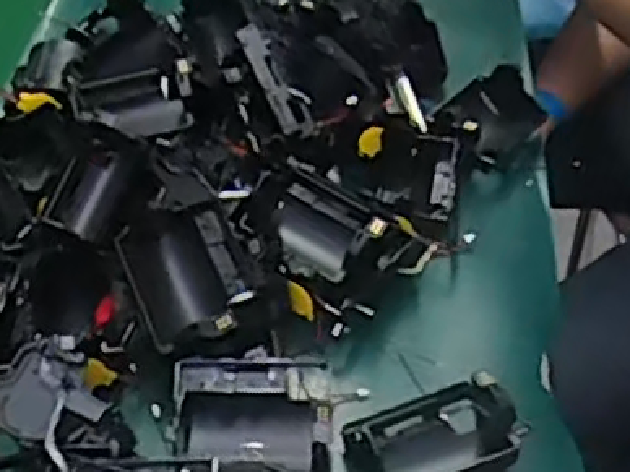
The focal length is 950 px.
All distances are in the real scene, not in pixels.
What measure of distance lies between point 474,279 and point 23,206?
25.4cm

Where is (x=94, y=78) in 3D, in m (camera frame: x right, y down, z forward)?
(-0.137, -0.098, 0.587)

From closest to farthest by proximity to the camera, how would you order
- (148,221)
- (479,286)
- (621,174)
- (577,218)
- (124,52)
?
(148,221) → (479,286) → (124,52) → (621,174) → (577,218)

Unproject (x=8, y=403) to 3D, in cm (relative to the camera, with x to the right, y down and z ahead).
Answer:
(-12.5, 6.8, 38.6)

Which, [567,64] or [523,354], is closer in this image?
[523,354]

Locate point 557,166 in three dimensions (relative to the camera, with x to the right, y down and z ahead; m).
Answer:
(0.242, -0.070, 0.944)

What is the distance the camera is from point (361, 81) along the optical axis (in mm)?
563

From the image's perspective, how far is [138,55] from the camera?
58.6cm

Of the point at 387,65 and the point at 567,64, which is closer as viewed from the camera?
the point at 387,65

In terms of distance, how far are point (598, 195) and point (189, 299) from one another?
2.037 feet

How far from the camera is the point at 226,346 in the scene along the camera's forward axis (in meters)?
0.45

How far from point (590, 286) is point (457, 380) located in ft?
1.13

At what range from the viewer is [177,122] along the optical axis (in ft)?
1.80

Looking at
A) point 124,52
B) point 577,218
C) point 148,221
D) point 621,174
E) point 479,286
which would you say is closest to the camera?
point 148,221

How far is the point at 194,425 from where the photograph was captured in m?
0.44

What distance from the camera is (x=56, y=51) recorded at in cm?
60.8

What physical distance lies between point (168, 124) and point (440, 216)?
0.17m

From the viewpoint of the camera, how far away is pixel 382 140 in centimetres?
57.7

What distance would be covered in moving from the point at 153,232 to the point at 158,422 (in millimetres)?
95

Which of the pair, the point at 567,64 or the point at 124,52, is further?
the point at 567,64

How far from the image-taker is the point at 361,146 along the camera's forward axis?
1.929 feet

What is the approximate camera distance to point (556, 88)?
3.414 feet

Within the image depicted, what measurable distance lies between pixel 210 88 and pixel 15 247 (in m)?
0.17
